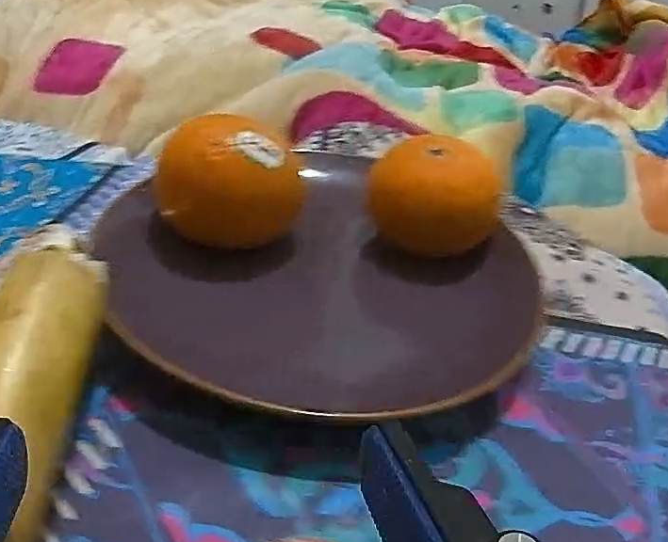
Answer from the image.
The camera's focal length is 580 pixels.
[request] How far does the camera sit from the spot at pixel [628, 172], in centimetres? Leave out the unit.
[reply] 50.2
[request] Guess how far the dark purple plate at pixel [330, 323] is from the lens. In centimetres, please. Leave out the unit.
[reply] 23.1
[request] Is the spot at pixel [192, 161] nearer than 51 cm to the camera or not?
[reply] Yes
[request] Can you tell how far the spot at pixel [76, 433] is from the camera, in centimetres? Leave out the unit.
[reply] 17.4
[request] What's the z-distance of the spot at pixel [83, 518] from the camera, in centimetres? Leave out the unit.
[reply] 14.8
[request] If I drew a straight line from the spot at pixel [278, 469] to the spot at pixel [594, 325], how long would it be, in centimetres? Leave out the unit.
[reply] 16.6
